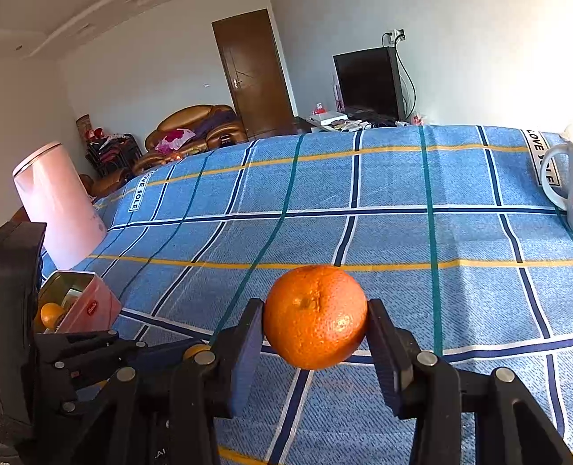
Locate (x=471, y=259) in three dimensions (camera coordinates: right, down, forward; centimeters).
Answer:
(14.2, 2.1, 17.6)

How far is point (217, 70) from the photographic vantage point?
3.56 meters

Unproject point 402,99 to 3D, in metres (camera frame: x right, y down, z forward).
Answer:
(0.612, -0.727, 1.264)

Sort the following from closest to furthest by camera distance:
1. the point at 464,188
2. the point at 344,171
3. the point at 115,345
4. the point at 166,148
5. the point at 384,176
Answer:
the point at 115,345, the point at 464,188, the point at 384,176, the point at 344,171, the point at 166,148

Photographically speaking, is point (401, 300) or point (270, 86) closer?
point (401, 300)

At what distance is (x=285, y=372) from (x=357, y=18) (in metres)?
2.15

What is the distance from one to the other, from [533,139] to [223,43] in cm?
444.0

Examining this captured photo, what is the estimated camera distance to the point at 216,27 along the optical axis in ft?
10.63

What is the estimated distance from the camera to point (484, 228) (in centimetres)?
20.1

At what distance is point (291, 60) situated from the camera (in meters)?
3.39

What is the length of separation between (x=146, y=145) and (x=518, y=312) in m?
4.20

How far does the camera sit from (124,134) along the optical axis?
3564 millimetres

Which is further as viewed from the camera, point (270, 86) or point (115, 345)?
point (270, 86)

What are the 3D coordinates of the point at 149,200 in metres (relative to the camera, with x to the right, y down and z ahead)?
(-0.238, -0.055, 0.429)

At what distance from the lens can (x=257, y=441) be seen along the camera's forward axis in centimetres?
11.9

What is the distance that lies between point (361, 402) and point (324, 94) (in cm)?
312.4

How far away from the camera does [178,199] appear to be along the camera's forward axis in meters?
0.40

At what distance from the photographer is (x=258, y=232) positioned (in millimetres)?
293

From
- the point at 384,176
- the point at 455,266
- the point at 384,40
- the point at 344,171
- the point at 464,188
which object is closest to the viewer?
the point at 455,266

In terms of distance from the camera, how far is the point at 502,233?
0.19 m

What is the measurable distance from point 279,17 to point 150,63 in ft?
6.66

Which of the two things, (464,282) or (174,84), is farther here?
(174,84)

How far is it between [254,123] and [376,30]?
10.035 ft
